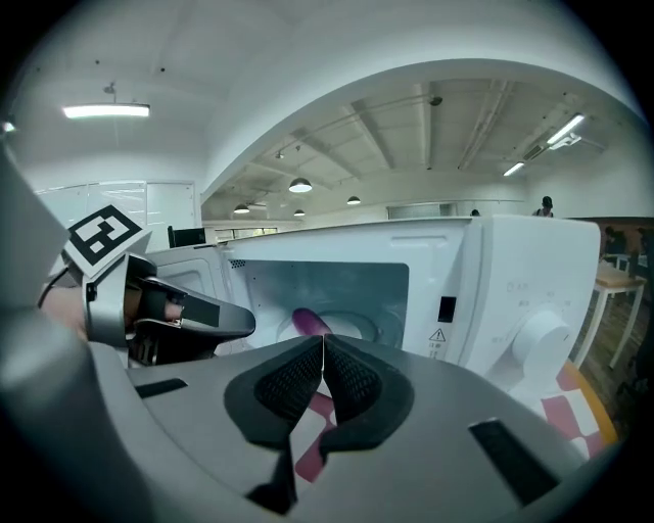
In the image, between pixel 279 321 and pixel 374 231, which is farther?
pixel 279 321

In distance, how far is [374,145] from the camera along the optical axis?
3986 mm

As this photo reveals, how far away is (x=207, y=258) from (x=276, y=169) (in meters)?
5.57

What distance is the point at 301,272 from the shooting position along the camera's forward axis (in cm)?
45.9

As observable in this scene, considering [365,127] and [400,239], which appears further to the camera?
[365,127]

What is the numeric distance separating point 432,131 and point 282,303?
515.9 centimetres

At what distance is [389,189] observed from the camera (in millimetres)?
6133

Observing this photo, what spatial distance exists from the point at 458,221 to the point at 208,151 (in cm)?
391.7

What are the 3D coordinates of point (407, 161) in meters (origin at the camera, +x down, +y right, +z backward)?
(-3.789, 3.150, -5.034)

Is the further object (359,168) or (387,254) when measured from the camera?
(359,168)

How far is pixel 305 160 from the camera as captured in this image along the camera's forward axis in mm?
4543

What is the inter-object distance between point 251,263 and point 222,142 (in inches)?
117.49

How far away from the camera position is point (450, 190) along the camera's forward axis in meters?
4.98

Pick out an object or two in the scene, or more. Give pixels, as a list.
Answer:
- white microwave (511, 277)
- long white ceiling light strip (105, 109)

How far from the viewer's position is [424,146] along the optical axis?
144.61 inches

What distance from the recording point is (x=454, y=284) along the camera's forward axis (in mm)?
96

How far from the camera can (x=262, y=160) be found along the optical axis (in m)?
3.98

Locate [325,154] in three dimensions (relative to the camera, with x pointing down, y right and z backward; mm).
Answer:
(-3255, -27, -4282)
